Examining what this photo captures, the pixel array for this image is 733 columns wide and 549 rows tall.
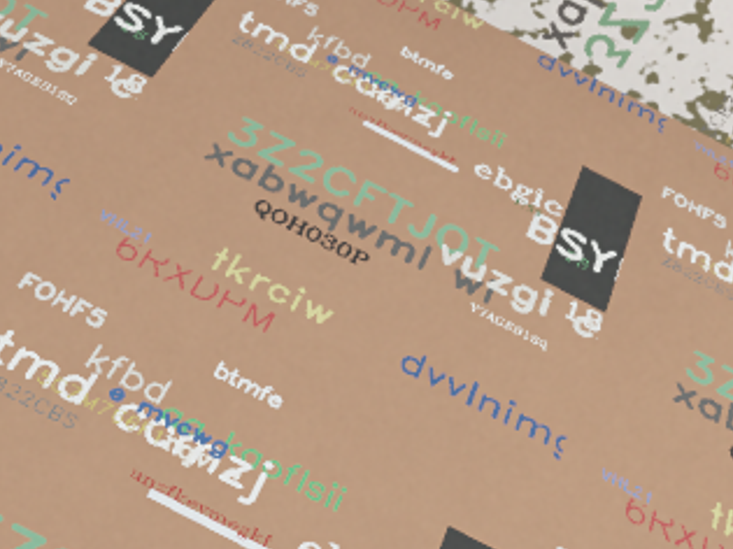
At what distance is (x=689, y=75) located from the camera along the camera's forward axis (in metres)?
0.518

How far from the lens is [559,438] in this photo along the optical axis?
0.412m

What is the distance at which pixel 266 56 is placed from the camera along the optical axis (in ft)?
1.564

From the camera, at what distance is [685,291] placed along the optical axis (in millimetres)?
472

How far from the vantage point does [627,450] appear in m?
0.418

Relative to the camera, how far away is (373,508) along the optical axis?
0.374 m

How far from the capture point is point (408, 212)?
451 mm
